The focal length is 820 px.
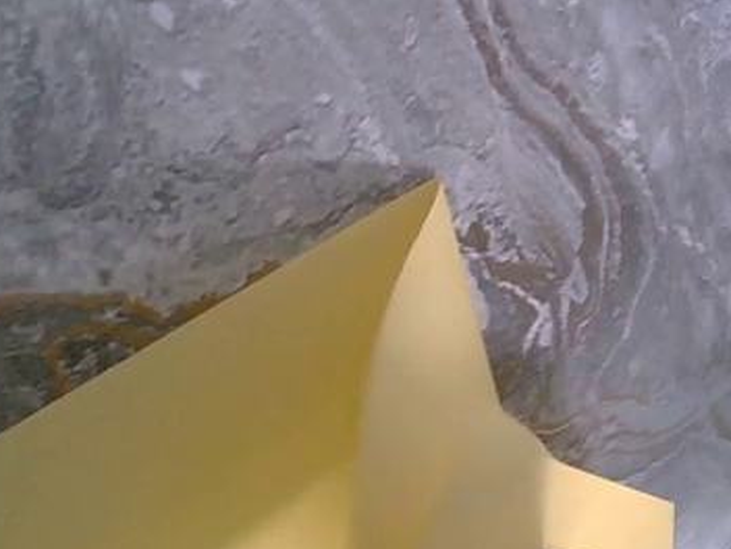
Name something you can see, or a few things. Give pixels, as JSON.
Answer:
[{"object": "paper plane", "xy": [428, 481]}]

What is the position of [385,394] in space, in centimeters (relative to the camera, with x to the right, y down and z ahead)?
(0.3, 1.5, 10.5)

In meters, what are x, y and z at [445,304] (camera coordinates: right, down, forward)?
(0.012, 0.004, 0.118)

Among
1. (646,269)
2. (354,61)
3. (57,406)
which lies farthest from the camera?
(646,269)

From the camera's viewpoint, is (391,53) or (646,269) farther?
(646,269)

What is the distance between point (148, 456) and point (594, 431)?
96mm

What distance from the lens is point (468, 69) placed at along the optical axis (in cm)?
11.9

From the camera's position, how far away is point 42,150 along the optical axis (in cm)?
8.3

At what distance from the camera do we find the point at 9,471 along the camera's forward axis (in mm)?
81

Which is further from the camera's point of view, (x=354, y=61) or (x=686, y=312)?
(x=686, y=312)

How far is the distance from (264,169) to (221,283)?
14 mm

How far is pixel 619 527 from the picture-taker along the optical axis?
0.529 ft

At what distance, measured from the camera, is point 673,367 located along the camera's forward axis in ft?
0.570

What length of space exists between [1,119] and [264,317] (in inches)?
1.33

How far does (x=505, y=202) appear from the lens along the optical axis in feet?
0.422

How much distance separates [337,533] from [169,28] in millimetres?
61

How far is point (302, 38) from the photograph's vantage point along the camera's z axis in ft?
0.329

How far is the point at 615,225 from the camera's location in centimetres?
15.1
